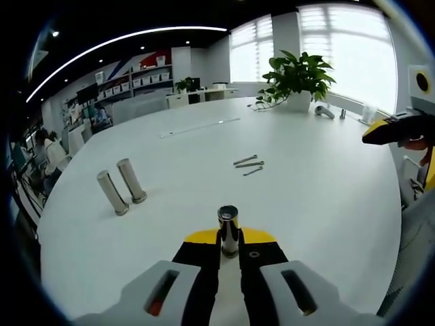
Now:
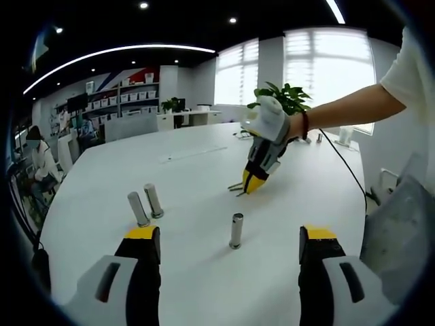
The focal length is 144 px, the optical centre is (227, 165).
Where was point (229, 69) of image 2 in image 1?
[243, 46]
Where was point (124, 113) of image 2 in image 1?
[138, 97]
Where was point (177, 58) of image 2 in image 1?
[188, 39]
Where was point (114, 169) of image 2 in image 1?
[112, 150]
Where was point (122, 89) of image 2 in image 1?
[134, 74]
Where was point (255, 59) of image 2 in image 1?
[270, 35]
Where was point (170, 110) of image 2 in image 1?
[184, 90]
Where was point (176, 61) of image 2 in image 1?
[187, 42]
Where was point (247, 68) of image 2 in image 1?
[262, 45]
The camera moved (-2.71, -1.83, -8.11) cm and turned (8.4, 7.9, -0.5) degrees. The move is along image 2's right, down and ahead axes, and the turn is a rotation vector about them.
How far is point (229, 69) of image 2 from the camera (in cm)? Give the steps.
Match in image 1: (243, 46)
Lens distortion: too large to triangulate
Depth by eye: about 337.0 cm
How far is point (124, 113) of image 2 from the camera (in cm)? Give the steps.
Match in image 1: (138, 97)
Lens distortion: too large to triangulate
Depth by eye: about 376.5 cm
